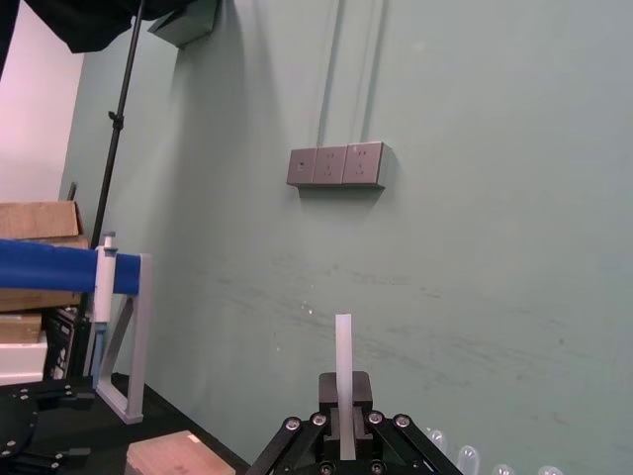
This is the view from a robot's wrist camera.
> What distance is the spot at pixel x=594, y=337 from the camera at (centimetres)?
54.4 centimetres.
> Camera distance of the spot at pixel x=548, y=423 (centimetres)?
56.8 centimetres.
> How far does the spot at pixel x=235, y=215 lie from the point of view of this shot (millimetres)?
1130 millimetres.
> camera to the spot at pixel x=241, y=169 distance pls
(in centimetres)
113.8 centimetres.
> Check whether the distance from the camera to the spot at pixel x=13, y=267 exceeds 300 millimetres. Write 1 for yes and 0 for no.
1
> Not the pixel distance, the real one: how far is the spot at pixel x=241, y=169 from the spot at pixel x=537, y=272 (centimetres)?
82.3 centimetres.
